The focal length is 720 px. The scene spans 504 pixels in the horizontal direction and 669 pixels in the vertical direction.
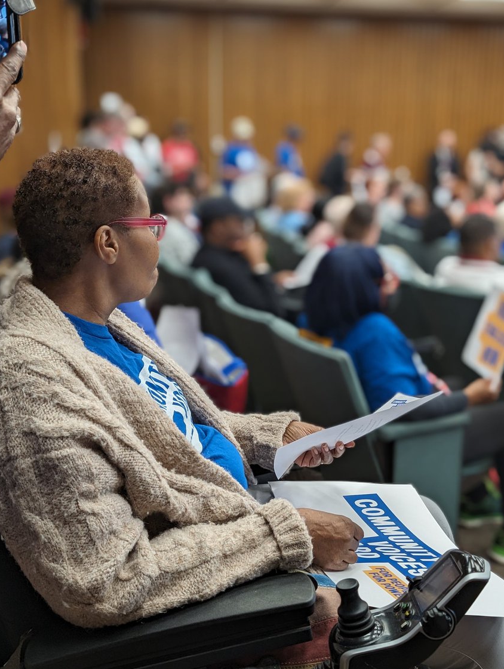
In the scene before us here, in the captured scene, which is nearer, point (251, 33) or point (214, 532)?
point (214, 532)

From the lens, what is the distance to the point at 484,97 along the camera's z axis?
14.0 metres

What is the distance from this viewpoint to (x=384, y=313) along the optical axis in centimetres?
287

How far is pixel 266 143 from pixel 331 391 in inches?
474

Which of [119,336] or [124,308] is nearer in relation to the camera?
[119,336]

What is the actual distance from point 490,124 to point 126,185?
1457 cm

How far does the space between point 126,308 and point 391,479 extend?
0.95m

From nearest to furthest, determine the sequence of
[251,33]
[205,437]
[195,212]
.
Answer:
[205,437]
[195,212]
[251,33]

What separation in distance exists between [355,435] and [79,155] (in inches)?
24.6

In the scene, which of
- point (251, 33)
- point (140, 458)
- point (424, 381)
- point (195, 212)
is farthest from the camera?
point (251, 33)

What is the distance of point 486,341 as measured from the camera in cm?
242

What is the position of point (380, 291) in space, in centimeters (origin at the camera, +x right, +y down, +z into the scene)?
(41, -14, 226)

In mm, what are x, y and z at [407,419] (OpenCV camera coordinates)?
(447, 245, 2059)

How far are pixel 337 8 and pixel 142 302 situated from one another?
12139 mm

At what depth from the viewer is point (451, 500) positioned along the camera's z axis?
2.18 meters

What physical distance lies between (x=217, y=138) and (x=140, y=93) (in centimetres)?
157

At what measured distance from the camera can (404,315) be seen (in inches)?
143

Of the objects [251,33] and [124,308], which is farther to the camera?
[251,33]

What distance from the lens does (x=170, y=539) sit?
3.42 ft

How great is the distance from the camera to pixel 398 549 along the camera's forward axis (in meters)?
1.25

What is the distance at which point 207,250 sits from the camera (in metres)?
3.56

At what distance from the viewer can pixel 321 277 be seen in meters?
2.28

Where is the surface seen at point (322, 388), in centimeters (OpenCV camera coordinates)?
(21, 16, 210)
